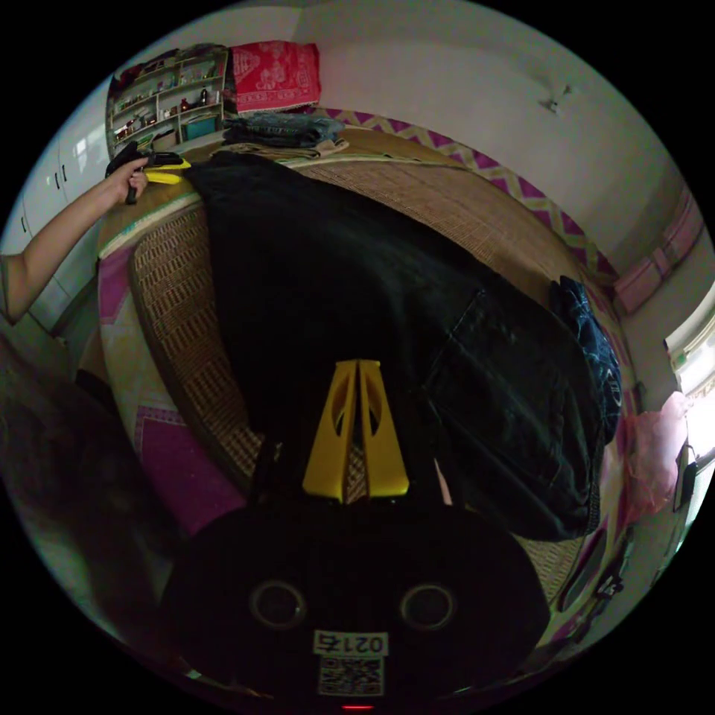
In three-dimensional space, how far apart are point (x=217, y=310) and point (x=482, y=211), in mm? A rough figure will do. Digits only.
Answer:
893
how far away is point (x=217, y=310) from the camera in this shot
Report lengths in mm. A rough figure will do. Digits only.
Answer:
198
Tell me if point (x=482, y=211) is beyond 200 millimeters from the camera. Return a boolean.
Answer:
true
What's the range from the camera to point (x=445, y=230), in mm? A rough figure will do. Digits only.
Answer:
410
Point (x=440, y=202) and point (x=209, y=442): which one is nearer to the camera?
Answer:
point (x=209, y=442)
Under 300 millimeters from the camera, point (x=194, y=345)? Return a boolean.
Answer:
true
Report the depth value at point (x=437, y=211). Report lengths in mm. A rough figure will do. Digits only.
Answer:
459
